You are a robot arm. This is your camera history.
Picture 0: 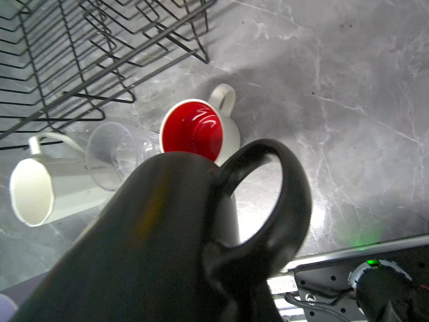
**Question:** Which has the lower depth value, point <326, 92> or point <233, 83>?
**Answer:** point <326, 92>

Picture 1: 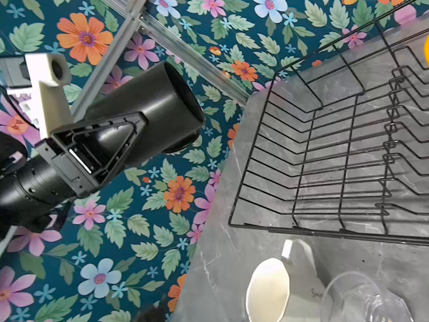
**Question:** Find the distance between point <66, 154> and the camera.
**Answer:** 31.7 centimeters

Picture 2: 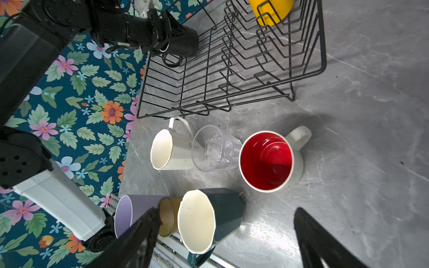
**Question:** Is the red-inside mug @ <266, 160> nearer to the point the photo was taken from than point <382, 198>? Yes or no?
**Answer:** no

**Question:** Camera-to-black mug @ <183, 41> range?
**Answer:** 43.5 centimeters

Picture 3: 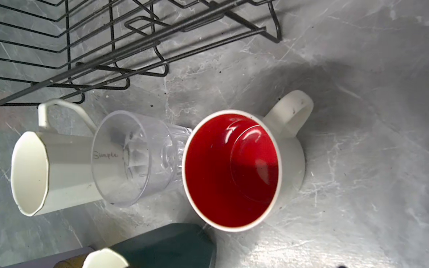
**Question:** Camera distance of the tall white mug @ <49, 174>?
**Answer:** 25.1 centimeters

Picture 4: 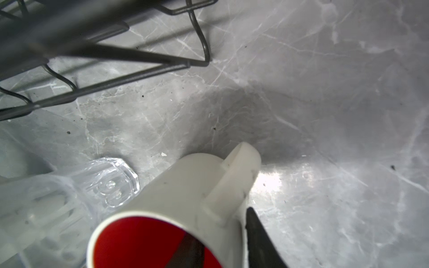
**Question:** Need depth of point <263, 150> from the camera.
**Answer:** 13.3 centimeters

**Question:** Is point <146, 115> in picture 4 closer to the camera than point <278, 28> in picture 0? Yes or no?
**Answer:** yes

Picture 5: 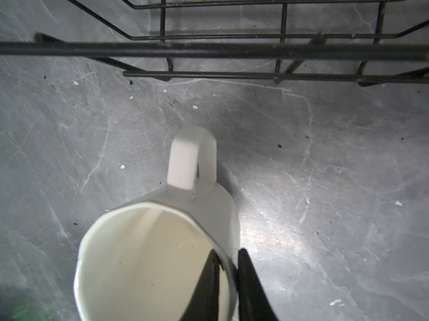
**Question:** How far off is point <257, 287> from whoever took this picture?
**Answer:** 6.8 centimeters

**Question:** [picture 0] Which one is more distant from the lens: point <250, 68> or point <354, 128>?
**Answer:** point <250, 68>

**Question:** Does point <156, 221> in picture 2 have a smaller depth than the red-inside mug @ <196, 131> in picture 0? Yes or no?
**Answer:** yes

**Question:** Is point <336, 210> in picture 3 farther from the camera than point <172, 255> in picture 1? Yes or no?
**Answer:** no

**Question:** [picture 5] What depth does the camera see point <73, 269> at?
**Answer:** 24.0 centimeters

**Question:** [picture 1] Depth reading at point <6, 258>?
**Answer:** 72.1 centimeters

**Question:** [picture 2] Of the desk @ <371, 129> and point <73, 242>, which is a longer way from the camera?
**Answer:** point <73, 242>

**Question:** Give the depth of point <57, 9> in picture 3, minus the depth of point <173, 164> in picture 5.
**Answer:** 38.2 centimeters

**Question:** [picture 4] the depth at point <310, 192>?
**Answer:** 13.1 centimeters

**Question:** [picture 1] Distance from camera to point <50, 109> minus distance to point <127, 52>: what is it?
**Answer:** -51.2 centimeters

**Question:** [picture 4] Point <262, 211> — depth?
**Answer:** 14.4 centimeters

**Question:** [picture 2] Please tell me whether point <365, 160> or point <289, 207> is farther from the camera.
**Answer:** point <289, 207>

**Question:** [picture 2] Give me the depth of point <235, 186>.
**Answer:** 32.9 centimeters

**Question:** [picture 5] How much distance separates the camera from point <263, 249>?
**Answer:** 19.1 centimeters

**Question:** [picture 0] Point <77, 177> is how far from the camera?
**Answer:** 27.8 centimeters

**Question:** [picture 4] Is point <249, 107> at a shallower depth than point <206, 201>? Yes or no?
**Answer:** no

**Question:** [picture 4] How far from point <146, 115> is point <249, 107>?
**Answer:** 10.1 centimeters

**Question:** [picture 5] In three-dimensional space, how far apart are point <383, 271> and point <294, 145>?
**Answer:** 14.8 centimeters

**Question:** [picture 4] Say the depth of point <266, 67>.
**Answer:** 12.1 centimeters

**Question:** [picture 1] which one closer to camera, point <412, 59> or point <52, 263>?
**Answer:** point <412, 59>

